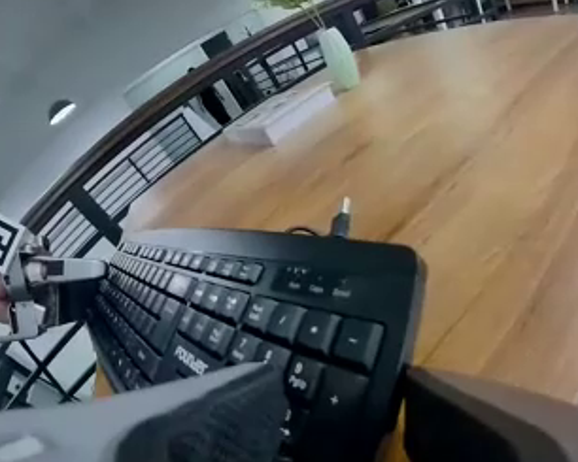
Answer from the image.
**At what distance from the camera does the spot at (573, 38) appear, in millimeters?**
255mm

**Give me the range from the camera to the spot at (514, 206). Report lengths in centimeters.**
14.3cm

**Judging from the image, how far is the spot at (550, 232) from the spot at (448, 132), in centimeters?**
15.9cm

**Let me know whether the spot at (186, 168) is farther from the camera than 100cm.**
no

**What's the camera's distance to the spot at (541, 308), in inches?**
3.8in

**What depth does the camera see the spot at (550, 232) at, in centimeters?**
11.7cm

